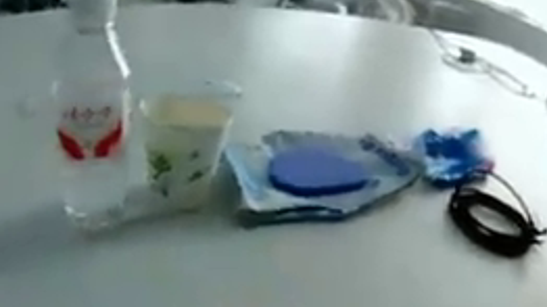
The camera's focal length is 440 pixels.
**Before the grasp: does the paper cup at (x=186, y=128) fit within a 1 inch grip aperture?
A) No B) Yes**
A

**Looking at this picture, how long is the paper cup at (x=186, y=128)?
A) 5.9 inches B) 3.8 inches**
B

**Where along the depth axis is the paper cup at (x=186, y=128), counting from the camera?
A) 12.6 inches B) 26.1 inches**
A

